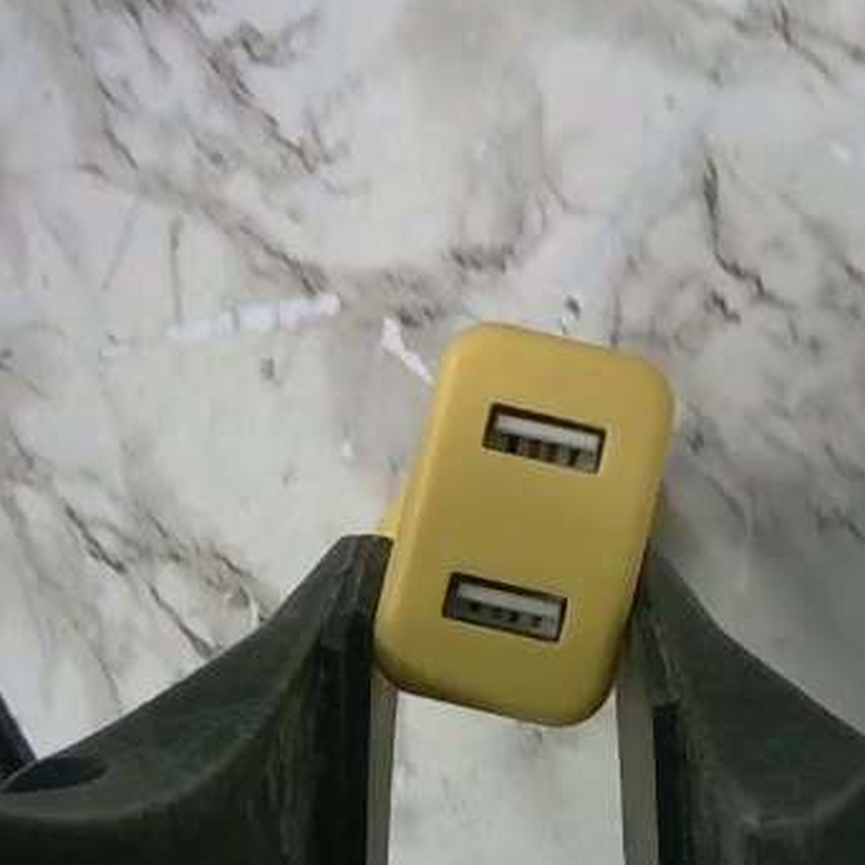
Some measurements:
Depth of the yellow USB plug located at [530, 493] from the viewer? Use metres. 0.115 metres
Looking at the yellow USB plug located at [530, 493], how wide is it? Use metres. 0.026 metres
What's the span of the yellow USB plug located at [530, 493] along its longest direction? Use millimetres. 40 millimetres
